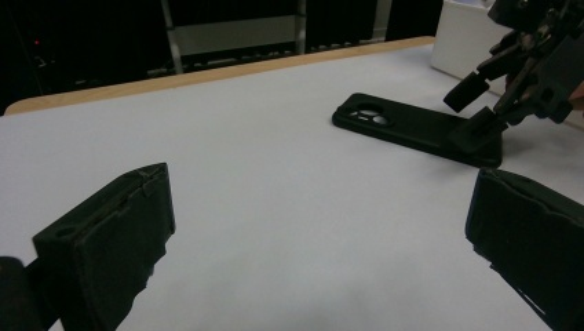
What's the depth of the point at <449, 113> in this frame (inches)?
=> 13.7
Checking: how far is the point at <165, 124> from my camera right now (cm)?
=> 31.8
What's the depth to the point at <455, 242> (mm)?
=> 204
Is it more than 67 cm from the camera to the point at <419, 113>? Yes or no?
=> no
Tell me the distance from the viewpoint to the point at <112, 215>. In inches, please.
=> 2.5
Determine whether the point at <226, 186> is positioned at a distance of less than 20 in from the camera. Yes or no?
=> yes
